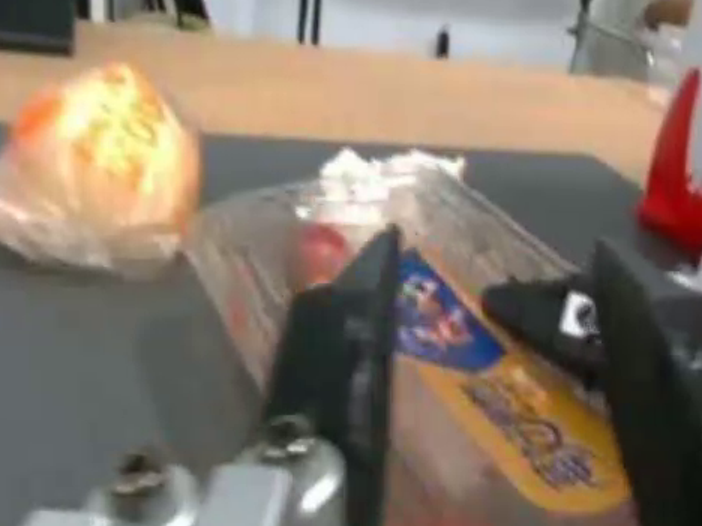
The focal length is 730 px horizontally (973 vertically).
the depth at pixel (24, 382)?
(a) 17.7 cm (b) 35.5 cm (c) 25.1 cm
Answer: c
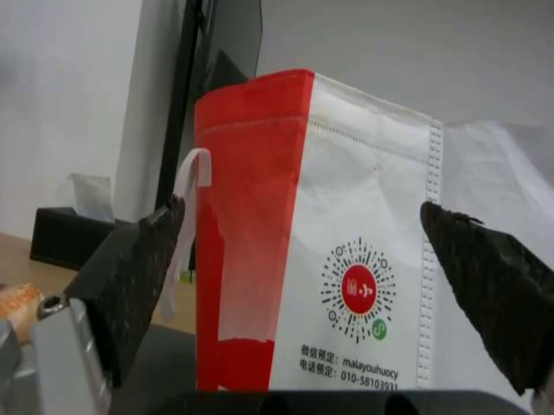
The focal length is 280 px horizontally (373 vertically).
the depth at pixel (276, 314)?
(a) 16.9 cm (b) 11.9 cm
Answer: a
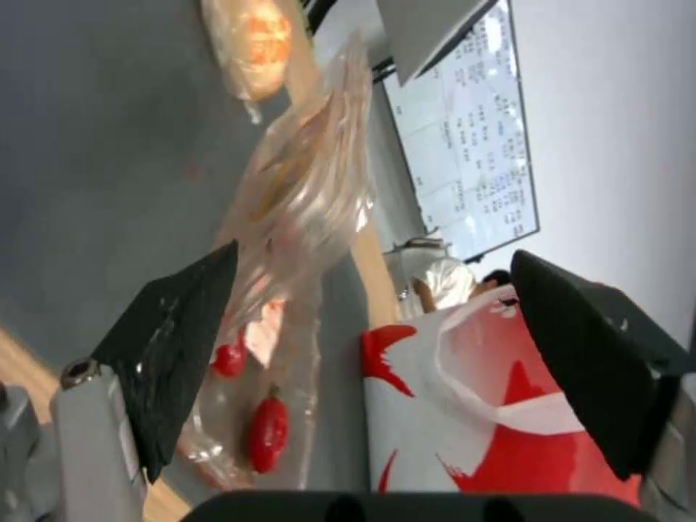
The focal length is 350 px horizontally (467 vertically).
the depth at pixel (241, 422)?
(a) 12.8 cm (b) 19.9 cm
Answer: b
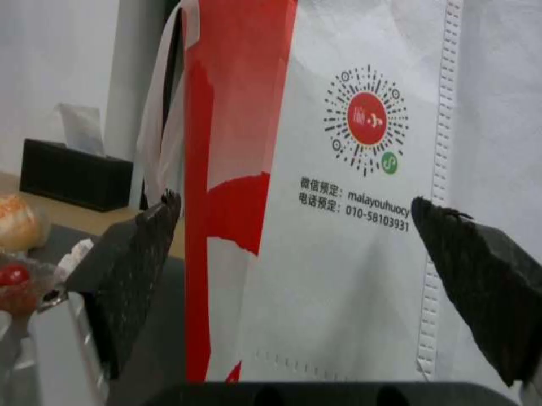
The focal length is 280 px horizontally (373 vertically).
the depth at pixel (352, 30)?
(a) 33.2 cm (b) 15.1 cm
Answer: b
